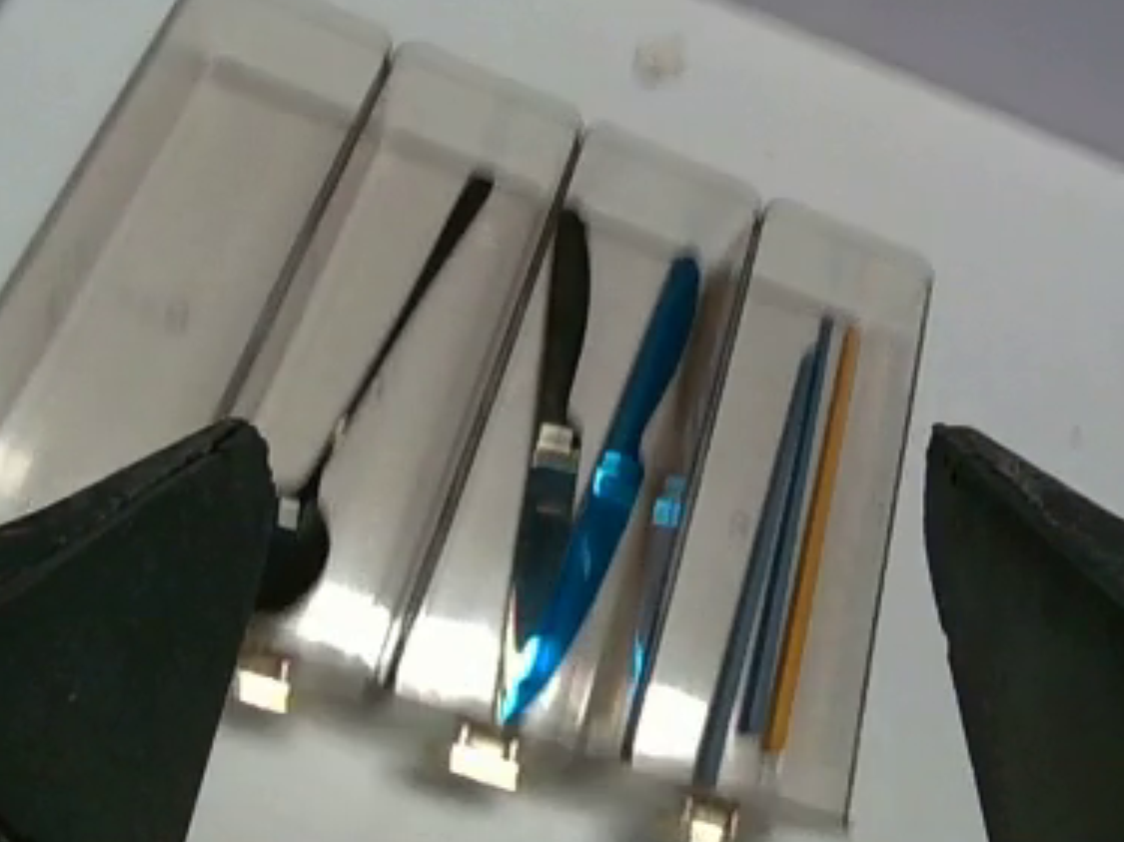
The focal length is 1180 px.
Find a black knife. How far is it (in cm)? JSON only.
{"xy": [547, 516], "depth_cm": 45.5}
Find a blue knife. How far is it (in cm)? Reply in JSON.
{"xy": [612, 492], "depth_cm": 46.5}
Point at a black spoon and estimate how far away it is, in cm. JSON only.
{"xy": [301, 537], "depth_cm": 42.0}
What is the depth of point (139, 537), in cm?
11.2
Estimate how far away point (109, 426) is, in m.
0.422
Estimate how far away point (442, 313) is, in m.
0.478
